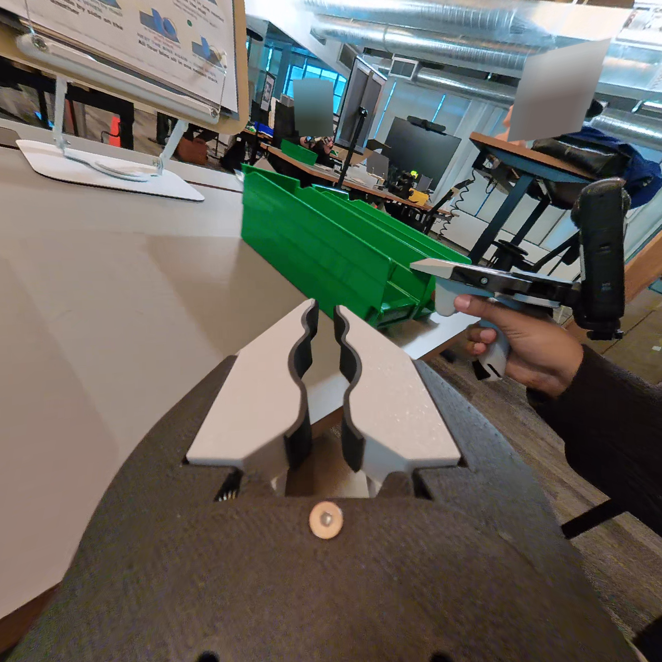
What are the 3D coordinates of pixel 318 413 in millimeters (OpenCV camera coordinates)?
(-10, 64, 215)

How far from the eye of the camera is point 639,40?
9.547ft

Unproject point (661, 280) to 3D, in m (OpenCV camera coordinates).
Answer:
(4.420, -0.676, 3.719)

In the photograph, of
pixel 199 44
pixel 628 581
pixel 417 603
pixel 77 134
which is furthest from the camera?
pixel 77 134

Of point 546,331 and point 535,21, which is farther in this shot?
point 535,21

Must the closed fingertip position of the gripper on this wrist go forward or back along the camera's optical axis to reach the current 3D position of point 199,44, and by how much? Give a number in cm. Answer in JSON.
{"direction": "forward", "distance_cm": 24.9}

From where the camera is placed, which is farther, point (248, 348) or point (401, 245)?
point (401, 245)

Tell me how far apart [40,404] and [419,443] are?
198 millimetres

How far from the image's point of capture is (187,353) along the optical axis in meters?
0.216

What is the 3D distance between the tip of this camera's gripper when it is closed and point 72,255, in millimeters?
269

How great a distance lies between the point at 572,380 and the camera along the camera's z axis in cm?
26.5

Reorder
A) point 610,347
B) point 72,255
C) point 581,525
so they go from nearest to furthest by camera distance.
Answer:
point 72,255 → point 581,525 → point 610,347

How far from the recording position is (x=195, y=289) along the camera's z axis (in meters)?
0.287

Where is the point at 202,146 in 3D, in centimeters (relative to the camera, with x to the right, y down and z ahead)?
(-178.2, -257.3, 386.4)

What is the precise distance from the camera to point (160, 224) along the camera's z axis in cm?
37.6

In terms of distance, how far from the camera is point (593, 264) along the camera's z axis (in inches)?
9.08

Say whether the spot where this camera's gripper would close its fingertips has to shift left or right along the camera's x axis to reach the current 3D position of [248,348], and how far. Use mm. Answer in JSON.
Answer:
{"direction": "left", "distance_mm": 29}

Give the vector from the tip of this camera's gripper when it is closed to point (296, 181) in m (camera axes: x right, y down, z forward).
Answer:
(-0.055, -0.227, 0.296)

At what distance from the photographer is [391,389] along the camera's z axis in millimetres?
83

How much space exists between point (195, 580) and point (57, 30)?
52.3 cm

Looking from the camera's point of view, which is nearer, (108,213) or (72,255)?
(72,255)

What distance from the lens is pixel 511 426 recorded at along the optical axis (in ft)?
5.208

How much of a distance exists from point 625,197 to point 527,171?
5.405 feet

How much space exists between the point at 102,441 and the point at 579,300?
1.186 ft

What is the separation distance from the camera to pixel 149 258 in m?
0.303

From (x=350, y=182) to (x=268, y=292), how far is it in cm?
272.9

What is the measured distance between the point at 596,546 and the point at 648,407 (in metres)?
1.413
